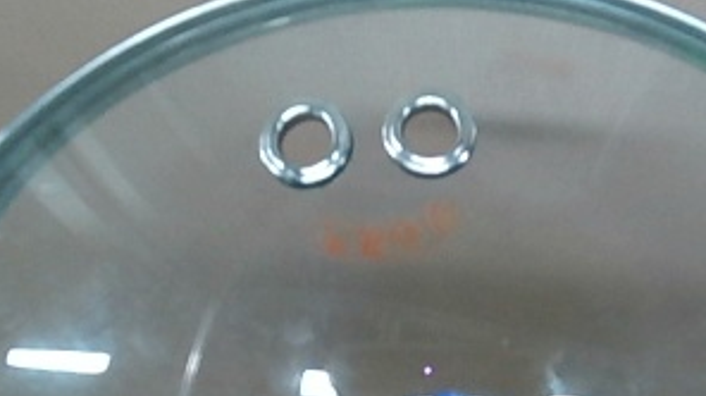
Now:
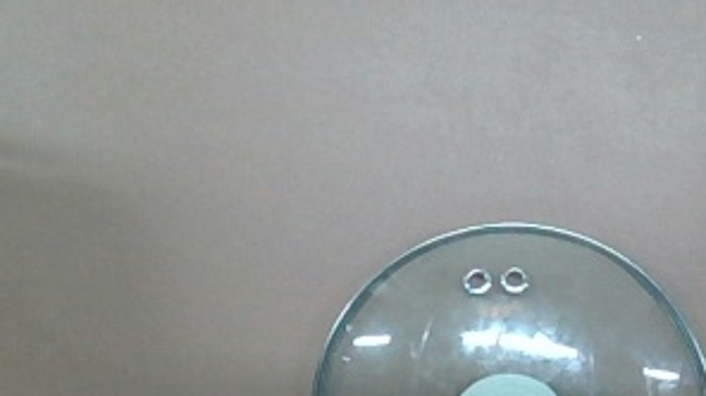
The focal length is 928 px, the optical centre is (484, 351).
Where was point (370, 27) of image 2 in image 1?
out of view
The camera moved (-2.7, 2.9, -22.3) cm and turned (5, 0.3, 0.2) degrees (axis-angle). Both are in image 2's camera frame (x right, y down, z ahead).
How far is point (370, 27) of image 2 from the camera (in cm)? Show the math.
In image 1: out of view, so can't triangulate
Estimated depth: about 49.8 cm
